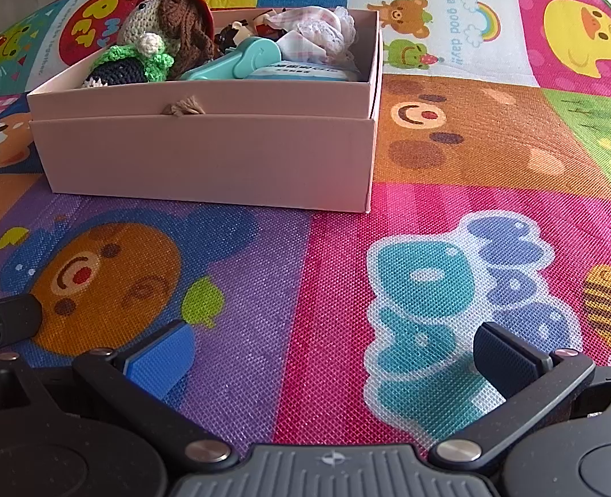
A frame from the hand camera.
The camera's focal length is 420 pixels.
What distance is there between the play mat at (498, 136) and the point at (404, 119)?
0.070 metres
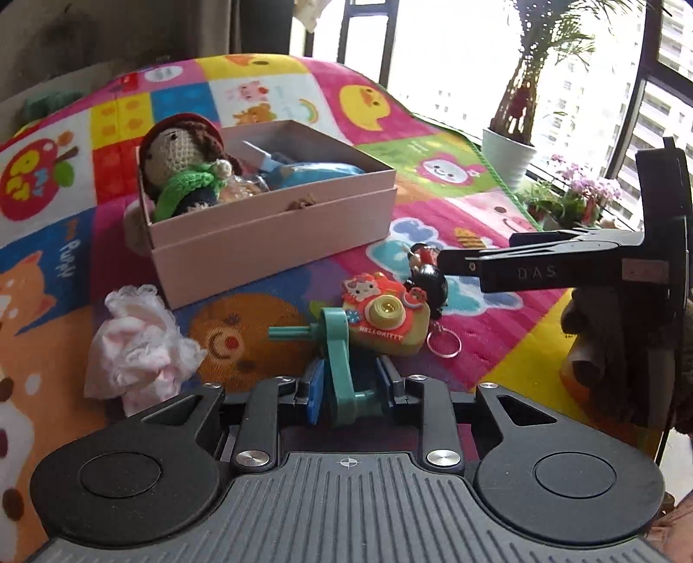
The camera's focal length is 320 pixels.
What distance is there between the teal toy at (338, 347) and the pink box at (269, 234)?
0.113 metres
